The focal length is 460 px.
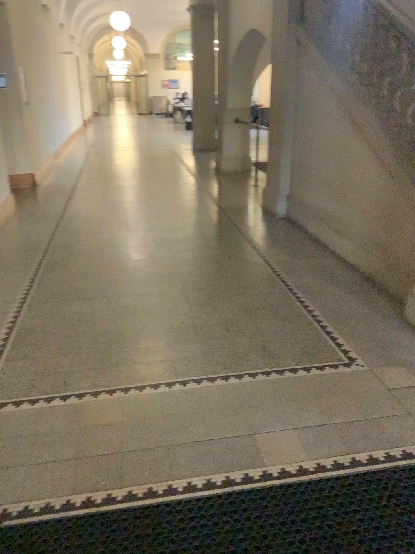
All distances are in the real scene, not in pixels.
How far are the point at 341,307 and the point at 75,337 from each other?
1891 mm

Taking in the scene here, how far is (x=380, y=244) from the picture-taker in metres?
3.65

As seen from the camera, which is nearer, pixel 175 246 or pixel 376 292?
pixel 376 292

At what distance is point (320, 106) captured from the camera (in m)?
4.59

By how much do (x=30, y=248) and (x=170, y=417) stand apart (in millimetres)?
3063

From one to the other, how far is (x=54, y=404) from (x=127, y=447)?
0.53 metres

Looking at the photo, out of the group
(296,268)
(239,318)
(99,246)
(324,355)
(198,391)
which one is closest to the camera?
(198,391)

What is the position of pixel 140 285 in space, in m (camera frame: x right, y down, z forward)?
(-0.54, 0.12, 3.79)

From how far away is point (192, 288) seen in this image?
3.74 meters

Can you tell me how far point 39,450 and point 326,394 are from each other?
1.44 meters

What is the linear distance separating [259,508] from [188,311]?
1.72 metres

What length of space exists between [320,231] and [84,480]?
11.6ft

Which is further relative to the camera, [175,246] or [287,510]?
[175,246]

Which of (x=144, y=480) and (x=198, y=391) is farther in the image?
(x=198, y=391)

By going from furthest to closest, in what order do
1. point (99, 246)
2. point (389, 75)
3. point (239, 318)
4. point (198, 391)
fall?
point (99, 246) > point (389, 75) > point (239, 318) > point (198, 391)

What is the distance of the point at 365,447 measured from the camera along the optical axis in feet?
6.79

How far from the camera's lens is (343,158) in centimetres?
415

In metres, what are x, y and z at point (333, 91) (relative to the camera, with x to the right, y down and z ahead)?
(1.17, -1.67, 4.28)

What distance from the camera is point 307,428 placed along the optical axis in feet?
7.19

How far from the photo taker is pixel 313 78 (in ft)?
15.6

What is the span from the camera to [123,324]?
10.4 feet

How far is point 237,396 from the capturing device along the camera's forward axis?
2434 mm

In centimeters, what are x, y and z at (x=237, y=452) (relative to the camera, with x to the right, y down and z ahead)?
(14, 81, 206)
